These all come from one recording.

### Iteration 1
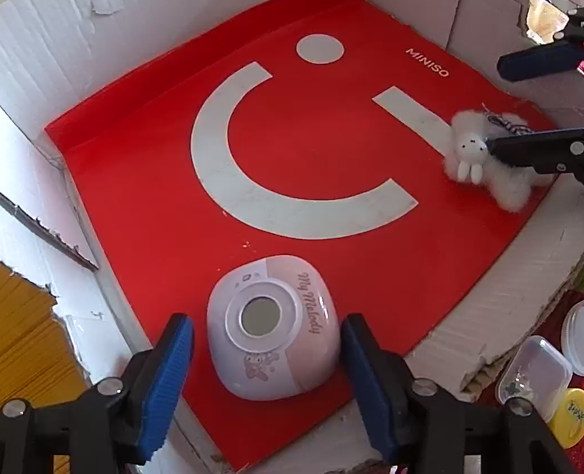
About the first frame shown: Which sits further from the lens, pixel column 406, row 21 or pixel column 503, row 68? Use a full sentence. Out of pixel column 503, row 68 and pixel column 406, row 21, the one further from the camera is pixel column 406, row 21.

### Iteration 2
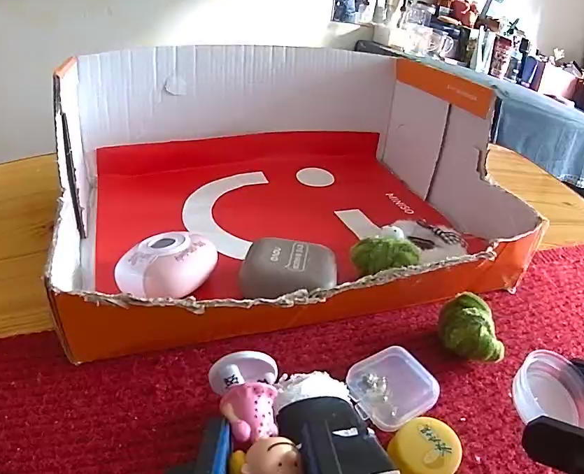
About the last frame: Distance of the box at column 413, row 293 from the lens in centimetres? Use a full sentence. Looking through the camera, the box at column 413, row 293 is about 21.3 cm away.

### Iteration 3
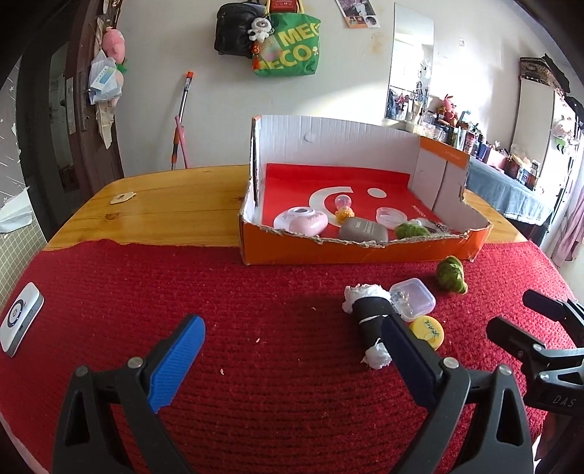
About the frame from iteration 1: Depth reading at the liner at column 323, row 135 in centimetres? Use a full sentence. The distance from the camera to the liner at column 323, row 135 comes out to 17.7 cm.
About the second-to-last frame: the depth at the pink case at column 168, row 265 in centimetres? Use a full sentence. Measured from the camera, the pink case at column 168, row 265 is 19.5 cm away.

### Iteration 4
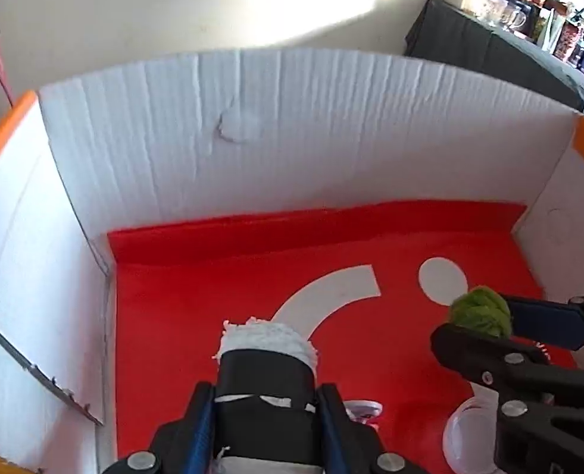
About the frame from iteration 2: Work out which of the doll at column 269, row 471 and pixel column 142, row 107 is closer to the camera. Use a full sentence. Comparing the doll at column 269, row 471 and pixel column 142, row 107, the smaller distance from the camera belongs to the doll at column 269, row 471.
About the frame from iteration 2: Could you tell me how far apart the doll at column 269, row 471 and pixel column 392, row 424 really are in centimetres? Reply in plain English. Straight-line distance, the doll at column 269, row 471 to pixel column 392, row 424: 7.9 cm.
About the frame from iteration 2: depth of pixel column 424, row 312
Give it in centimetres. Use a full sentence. From where the picture was taken, pixel column 424, row 312 is about 23.3 cm away.
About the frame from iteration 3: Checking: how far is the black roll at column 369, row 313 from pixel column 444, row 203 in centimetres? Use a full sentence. Taking depth into account, the black roll at column 369, row 313 and pixel column 444, row 203 are 25.1 cm apart.
